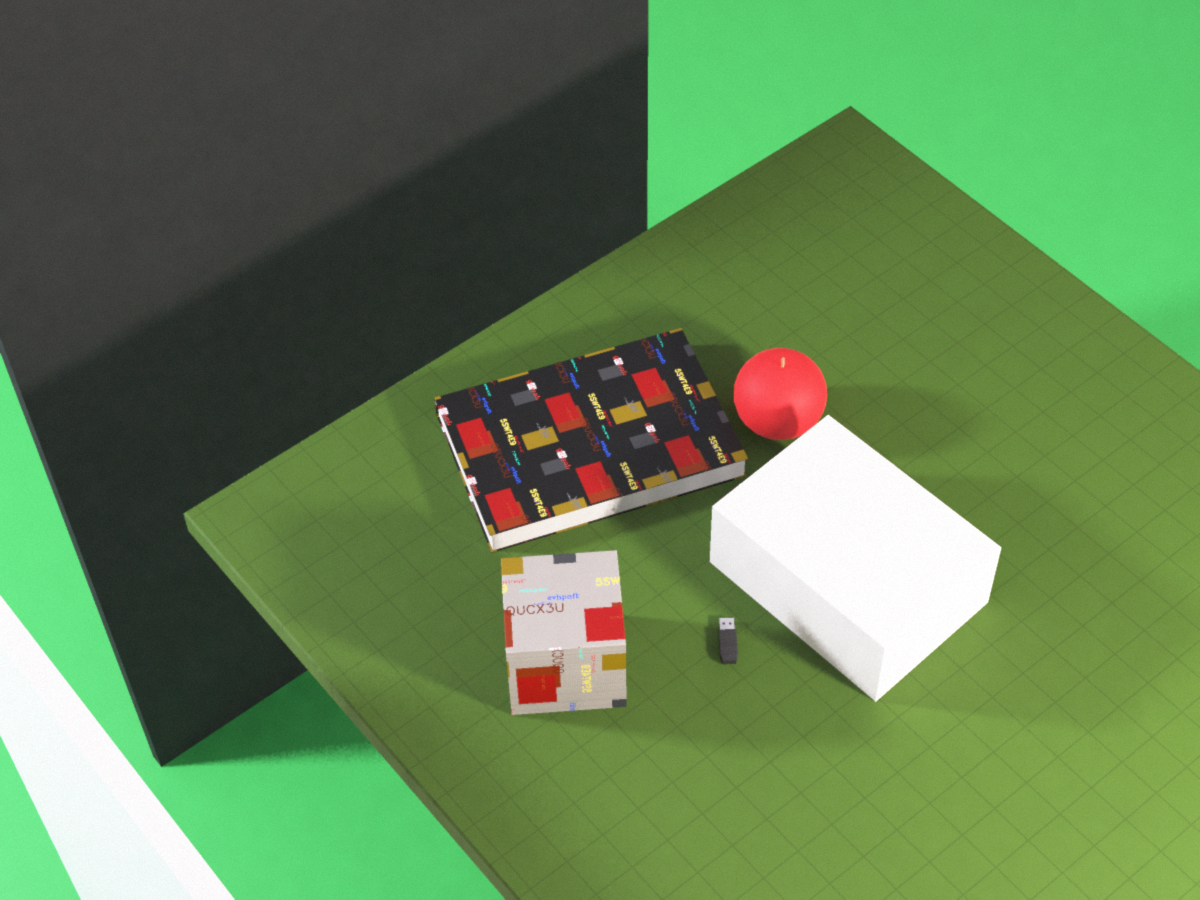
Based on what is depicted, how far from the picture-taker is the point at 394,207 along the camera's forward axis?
222.2cm

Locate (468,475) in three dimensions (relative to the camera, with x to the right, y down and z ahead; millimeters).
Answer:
(-112, 22, 1751)

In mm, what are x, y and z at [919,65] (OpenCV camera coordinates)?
(530, -638, 3405)

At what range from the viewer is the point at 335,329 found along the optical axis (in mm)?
2288

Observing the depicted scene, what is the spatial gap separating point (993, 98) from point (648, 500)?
5.955 feet

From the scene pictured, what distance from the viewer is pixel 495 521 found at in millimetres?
1721

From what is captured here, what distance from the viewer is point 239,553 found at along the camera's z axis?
173.6cm

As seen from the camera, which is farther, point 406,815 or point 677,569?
point 406,815

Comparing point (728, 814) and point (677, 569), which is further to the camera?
point (677, 569)

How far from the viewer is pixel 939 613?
5.314 ft

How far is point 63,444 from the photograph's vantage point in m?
2.112

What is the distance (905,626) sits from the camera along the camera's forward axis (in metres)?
1.586

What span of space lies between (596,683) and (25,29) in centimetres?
74.2

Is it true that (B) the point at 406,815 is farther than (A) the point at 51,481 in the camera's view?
Yes

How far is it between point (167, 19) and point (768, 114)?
1641mm

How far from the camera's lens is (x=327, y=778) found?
2605mm

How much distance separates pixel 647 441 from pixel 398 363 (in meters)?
0.701

